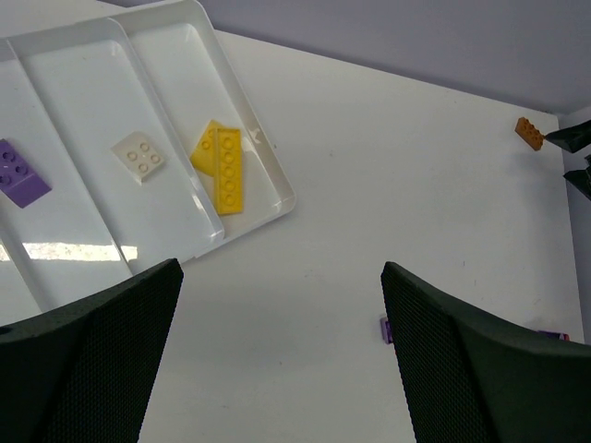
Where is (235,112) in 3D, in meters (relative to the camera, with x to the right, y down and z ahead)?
(-0.072, -0.138, 0.445)

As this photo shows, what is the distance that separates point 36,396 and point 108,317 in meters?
0.027

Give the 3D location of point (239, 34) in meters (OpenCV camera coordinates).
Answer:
(-0.071, -0.248, 0.470)

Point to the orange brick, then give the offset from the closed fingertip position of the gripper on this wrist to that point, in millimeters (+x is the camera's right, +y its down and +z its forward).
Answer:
(529, 134), offset (441, -183, 512)

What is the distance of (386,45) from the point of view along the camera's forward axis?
497mm

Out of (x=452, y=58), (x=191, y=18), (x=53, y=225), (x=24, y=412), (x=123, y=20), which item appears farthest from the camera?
(x=452, y=58)

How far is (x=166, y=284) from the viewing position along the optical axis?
0.134 m

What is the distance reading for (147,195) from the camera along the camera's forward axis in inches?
15.49

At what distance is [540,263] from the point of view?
2.083 ft

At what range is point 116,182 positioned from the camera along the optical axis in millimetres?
383

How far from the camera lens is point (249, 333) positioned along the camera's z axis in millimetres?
422

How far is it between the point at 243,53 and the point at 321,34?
107mm

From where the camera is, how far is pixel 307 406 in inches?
17.22

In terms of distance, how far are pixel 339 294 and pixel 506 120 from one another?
46.4 cm

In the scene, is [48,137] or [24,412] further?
[48,137]

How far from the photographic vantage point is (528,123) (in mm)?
661

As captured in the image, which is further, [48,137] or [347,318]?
[347,318]

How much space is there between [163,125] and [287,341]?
291 millimetres
